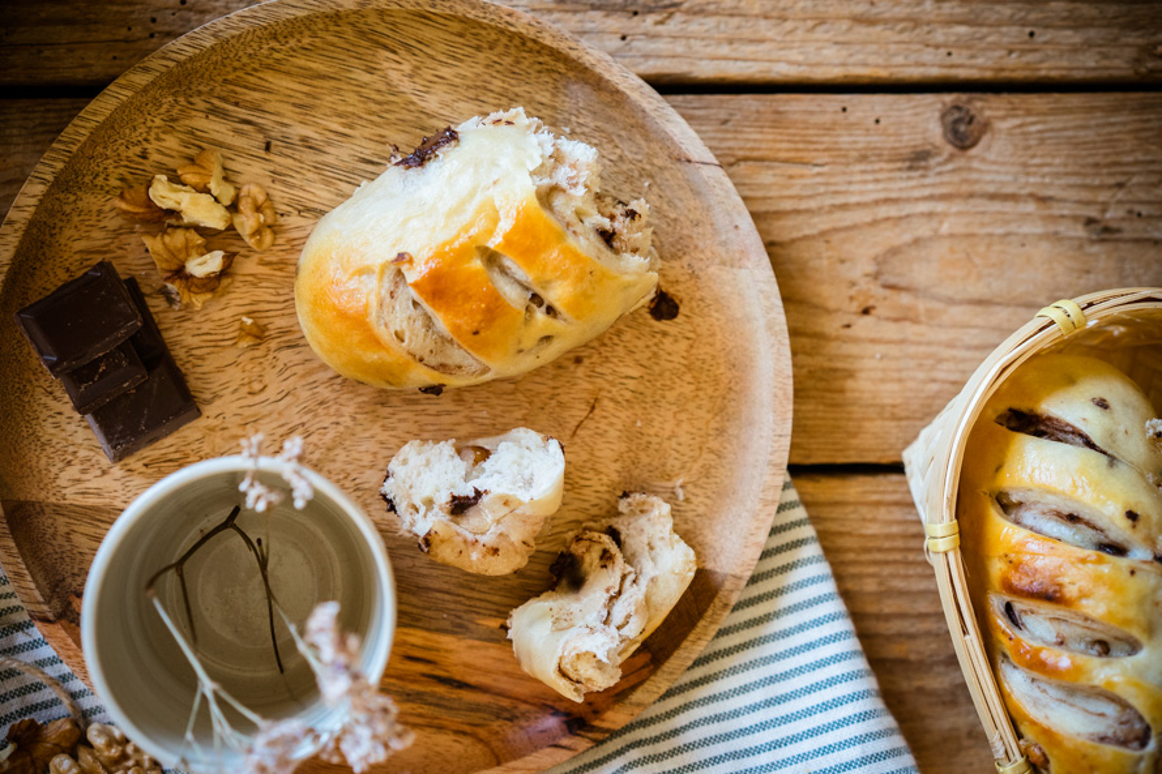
- The white ceramic cup @ (x=227, y=606) to the torn bread piece @ (x=605, y=599), how far, in centimetres? Number only.
= 12.6
- will need to grip the torn bread piece @ (x=605, y=599), how wide is it
(Unit: centimetres) Number only.
= 4.2
- I'm wondering how far the baked bread roll @ (x=1071, y=563) is from the dark chocolate square @ (x=80, y=319). (Unit: centimetres) Number only.
= 34.7
- To pick up the baked bread roll @ (x=1071, y=563), how wide is it across, in centimetres? Number only.
= 6.7
- Edge to edge, how wide is the dark chocolate square @ (x=80, y=319), in centimetres? Number only.
= 3.8
- is the braided bread loaf @ (x=473, y=260) thinner than 5.7 centimeters across
Reply YES or NO.
= NO
- Length of the braided bread loaf @ (x=473, y=260) (longest side), in centimetres? Number only.
= 12.3
